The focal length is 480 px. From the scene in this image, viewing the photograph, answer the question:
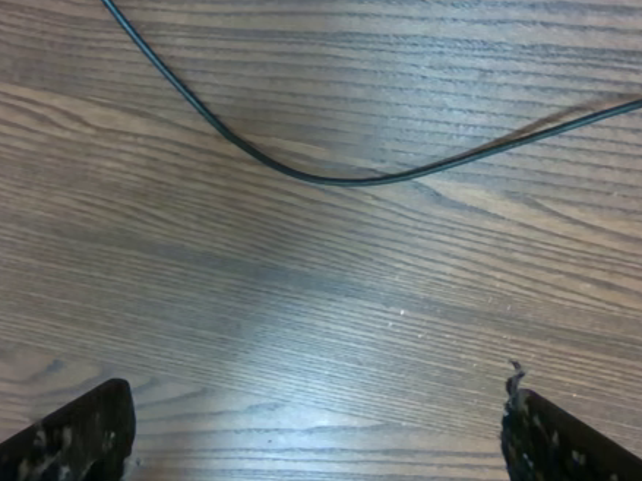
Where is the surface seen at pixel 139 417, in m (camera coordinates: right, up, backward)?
(-0.119, -0.116, -0.311)

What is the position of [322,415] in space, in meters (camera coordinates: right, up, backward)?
(0.001, -0.115, -0.310)

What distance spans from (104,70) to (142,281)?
120 mm

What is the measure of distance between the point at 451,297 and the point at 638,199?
12.0 cm

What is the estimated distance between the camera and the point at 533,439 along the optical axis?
0.083 m

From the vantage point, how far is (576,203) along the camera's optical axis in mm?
270

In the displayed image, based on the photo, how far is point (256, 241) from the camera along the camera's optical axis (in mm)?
278

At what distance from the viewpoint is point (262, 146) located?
0.263 m

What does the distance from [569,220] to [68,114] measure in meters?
0.288

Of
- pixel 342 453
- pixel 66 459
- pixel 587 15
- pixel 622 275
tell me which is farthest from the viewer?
pixel 342 453

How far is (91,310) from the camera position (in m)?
0.291

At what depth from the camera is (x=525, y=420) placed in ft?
0.283

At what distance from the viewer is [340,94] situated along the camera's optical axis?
0.838 ft

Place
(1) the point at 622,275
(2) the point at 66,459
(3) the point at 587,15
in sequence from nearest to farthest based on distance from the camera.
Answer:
1. (2) the point at 66,459
2. (3) the point at 587,15
3. (1) the point at 622,275

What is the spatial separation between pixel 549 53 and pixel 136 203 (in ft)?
0.789

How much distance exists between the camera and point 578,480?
2.72 inches

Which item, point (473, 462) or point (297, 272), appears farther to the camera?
point (473, 462)

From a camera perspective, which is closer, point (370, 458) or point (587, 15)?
point (587, 15)

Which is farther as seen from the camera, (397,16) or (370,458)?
(370,458)

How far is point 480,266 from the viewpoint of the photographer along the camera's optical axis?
0.281 m

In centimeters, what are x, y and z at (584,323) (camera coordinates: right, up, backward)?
(16.3, -5.2, -29.0)

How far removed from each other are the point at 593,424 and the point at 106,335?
0.320 m

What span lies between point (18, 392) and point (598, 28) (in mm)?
405
